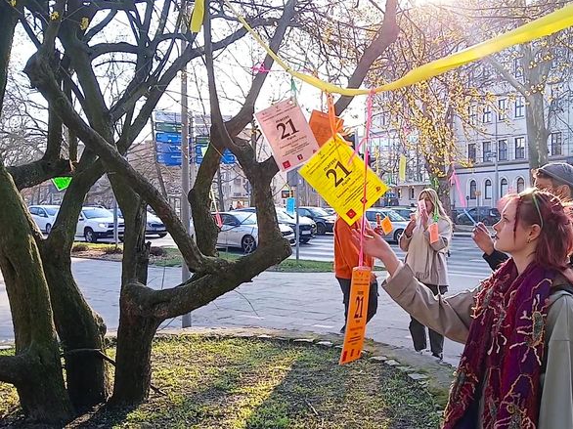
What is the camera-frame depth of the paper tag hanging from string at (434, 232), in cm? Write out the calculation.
Opposite edges: (432, 223), (434, 243)
Physical size across the view ≈ 20.6 cm
Size in pixels = √((434 − 432)² + (243 − 223)²) = 20 px
Focal length ≈ 610 px
Depth = focal length × physical size ÷ size in pixels = 610 × 20.6 ÷ 20 = 628.3 cm
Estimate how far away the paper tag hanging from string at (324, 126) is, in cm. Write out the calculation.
Opposite edges: (320, 111), (320, 146)
Physical size across the view ≈ 20.3 cm
Size in pixels = 146 − 111 = 35 px
Depth = focal length × physical size ÷ size in pixels = 610 × 20.3 ÷ 35 = 353.8 cm
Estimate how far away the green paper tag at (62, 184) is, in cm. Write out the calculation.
Opposite edges: (51, 180), (71, 180)
Physical size across the view ≈ 27.1 cm
Size in pixels = 71 − 51 = 20 px
Depth = focal length × physical size ÷ size in pixels = 610 × 27.1 ÷ 20 = 826.5 cm
